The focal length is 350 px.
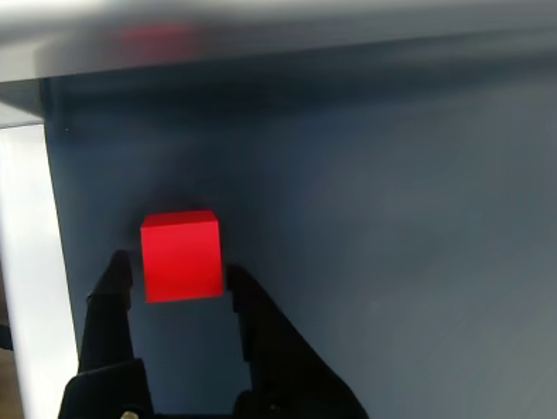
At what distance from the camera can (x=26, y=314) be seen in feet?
0.480

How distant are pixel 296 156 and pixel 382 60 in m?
0.074

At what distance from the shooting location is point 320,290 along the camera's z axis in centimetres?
19.9

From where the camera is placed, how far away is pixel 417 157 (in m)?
0.216

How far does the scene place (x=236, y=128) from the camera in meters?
0.185

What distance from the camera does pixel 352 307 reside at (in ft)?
0.671

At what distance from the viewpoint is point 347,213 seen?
204 millimetres

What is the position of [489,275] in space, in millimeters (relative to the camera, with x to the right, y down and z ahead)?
(114, 36, 226)

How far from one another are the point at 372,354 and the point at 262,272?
0.243 ft

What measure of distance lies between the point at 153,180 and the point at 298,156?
0.080 m

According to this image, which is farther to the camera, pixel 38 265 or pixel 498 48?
pixel 498 48

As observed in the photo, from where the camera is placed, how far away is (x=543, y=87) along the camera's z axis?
23.8 cm

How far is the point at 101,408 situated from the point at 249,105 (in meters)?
0.151

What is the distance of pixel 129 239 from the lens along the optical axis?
0.549 ft

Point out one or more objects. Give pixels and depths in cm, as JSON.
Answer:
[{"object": "red cube", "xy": [181, 255], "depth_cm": 14.2}]

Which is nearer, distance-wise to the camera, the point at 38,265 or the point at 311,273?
the point at 38,265

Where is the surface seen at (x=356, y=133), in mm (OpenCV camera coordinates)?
(42, -42, 205)
